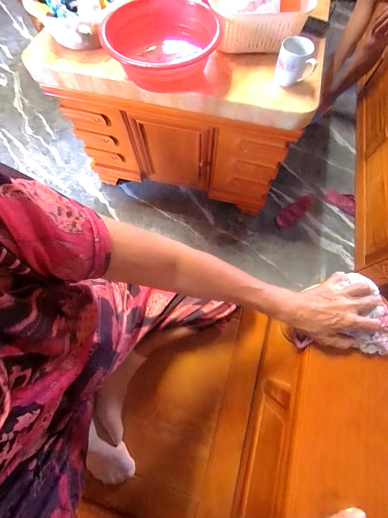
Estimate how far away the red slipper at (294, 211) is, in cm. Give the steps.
Opposite edges: (276, 223), (313, 199)
True size parallel to the image plane ≈ 22.0 cm
Apparent size = √((313 − 276)² + (223 − 199)²) = 44 px
Focal length ≈ 220 px
Depth = focal length × true size / apparent size = 220 × 22.0 / 44 = 110.0 cm
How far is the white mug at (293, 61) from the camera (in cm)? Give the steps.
Opposite edges: (292, 36), (292, 85)
True size parallel to the image plane ≈ 13.2 cm
Apparent size = 85 − 36 = 49 px
Depth = focal length × true size / apparent size = 220 × 13.2 / 49 = 59.3 cm
